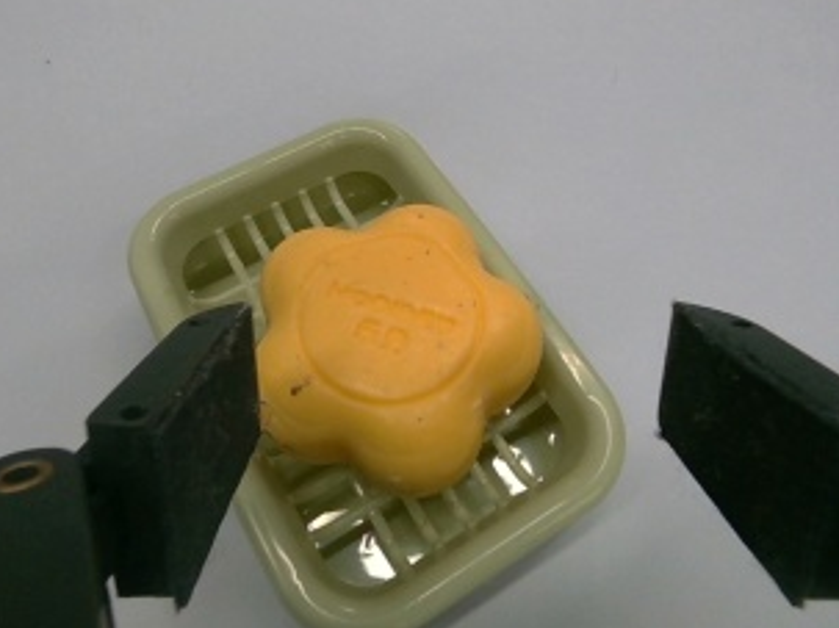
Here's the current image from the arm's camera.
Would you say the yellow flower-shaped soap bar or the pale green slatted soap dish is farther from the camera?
pale green slatted soap dish

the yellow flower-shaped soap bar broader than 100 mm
no

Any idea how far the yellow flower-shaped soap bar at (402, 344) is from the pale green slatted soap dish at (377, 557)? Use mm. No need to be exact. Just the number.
55

